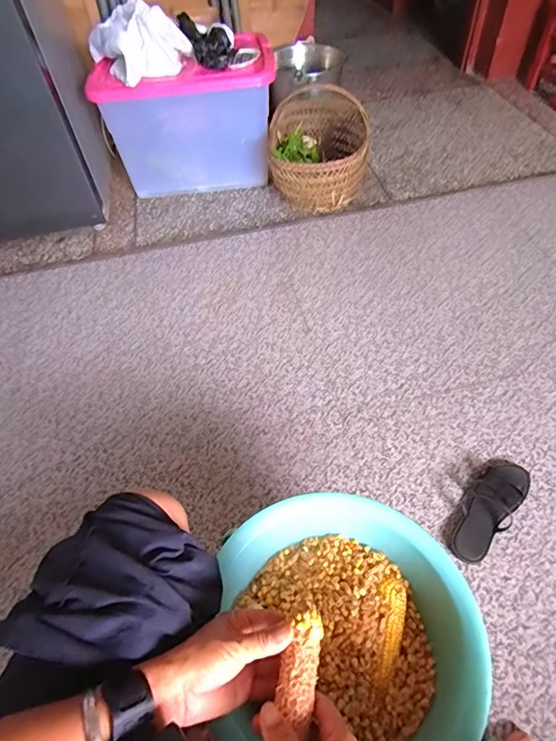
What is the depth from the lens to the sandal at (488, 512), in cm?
86.7
